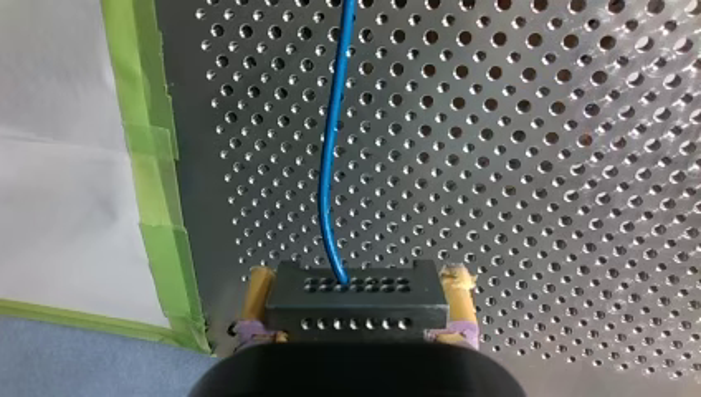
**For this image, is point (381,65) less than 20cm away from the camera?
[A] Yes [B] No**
[B]

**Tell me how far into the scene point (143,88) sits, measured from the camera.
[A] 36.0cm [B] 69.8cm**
[A]

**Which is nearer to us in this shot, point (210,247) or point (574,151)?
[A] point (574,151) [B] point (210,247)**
[A]

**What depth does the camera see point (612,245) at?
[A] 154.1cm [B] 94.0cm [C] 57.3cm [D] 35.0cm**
[D]

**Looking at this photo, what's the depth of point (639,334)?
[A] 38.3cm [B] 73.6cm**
[A]

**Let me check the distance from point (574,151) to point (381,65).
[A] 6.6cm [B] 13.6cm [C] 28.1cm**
[B]

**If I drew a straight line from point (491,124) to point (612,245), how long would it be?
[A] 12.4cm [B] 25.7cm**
[A]

